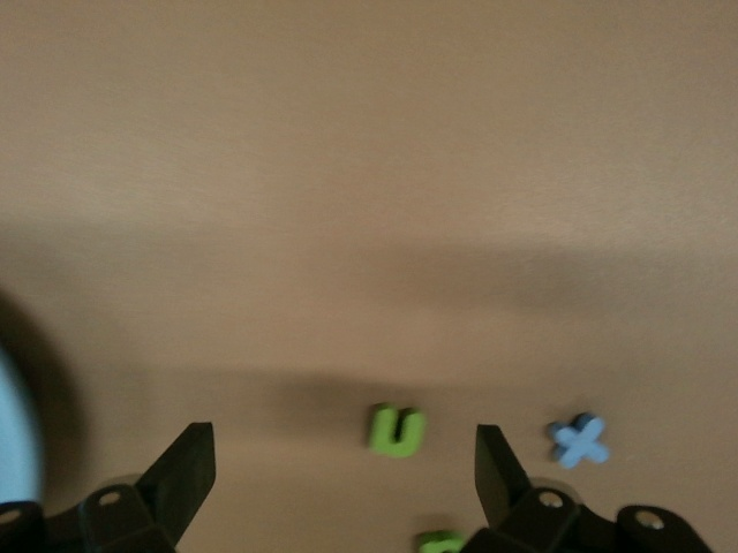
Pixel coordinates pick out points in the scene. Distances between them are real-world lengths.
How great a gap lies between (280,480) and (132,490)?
0.436 feet

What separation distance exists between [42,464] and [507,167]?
10.83 inches

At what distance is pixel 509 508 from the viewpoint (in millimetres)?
113

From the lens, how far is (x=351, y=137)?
0.696 feet

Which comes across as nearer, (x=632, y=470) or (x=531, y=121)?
(x=531, y=121)

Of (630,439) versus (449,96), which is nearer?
(449,96)

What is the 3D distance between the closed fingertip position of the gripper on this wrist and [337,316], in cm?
7.4

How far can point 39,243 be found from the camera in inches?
8.39

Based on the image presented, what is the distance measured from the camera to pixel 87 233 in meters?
0.213

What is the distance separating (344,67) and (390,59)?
22 millimetres

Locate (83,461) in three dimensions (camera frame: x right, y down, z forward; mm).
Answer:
(-147, 91, 224)

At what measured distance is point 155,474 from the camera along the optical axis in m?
0.117

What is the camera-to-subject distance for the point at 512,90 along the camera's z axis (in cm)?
21.2

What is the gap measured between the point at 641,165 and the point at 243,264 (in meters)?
0.201

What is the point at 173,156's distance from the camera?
211 mm

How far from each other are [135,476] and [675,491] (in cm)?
28.5

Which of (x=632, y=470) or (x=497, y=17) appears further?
(x=632, y=470)

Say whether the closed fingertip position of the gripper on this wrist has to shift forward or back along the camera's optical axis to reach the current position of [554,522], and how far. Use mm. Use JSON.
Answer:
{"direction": "back", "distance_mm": 68}

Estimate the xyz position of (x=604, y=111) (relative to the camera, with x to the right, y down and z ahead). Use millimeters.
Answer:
(112, -82, 214)

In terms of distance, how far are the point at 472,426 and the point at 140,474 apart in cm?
17.2

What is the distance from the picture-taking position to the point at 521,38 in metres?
0.209

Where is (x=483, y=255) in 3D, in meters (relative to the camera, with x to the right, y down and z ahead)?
(0.055, -0.013, 0.221)

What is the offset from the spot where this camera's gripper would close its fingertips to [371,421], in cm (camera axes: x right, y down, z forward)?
(1.0, 0.9, 6.5)

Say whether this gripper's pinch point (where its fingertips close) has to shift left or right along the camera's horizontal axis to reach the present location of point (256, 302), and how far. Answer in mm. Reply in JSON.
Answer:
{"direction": "left", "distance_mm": 47}

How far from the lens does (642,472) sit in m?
0.237
